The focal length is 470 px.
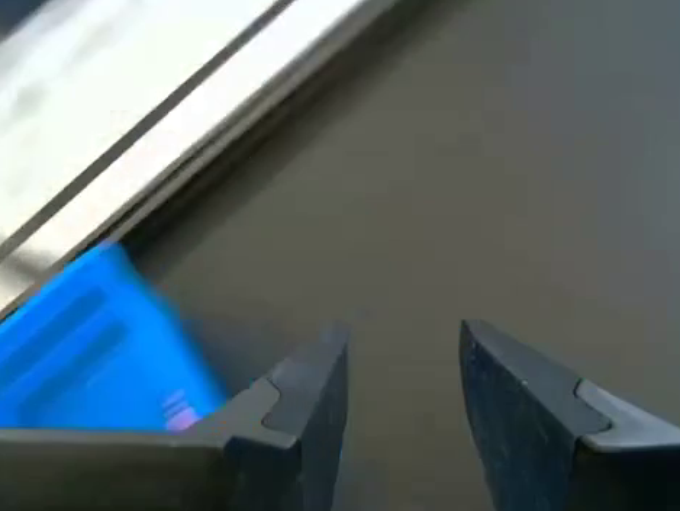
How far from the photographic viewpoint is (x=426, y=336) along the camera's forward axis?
8.29 inches

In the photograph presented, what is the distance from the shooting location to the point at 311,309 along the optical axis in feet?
0.763

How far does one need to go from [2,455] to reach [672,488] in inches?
2.16

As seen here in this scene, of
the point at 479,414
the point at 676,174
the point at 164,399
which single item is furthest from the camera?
the point at 164,399

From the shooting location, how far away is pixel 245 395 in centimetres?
7.0

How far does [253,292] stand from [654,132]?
209 millimetres

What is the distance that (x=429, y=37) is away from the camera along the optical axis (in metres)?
0.276

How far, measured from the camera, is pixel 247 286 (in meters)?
0.249

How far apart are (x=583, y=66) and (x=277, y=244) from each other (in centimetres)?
18.4

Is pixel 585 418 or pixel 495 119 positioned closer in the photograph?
pixel 585 418

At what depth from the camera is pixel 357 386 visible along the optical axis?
0.693 feet

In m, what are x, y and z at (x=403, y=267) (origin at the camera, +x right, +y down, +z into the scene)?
(0.031, 0.006, 0.226)

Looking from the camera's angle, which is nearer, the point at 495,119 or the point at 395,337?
the point at 395,337

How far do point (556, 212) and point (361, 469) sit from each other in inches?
5.65

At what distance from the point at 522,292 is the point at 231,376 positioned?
0.144 m

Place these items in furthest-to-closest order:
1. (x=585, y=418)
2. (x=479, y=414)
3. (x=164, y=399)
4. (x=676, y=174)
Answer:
(x=164, y=399) → (x=676, y=174) → (x=479, y=414) → (x=585, y=418)

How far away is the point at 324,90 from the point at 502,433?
246mm

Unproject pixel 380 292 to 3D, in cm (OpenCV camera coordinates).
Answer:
(2.0, 1.8, 22.5)

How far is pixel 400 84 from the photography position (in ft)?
0.881

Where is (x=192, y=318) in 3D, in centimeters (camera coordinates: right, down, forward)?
(-7.9, 3.4, 25.2)

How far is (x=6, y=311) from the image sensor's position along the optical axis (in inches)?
10.61

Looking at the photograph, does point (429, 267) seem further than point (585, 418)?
Yes

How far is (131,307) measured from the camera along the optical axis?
0.211 meters
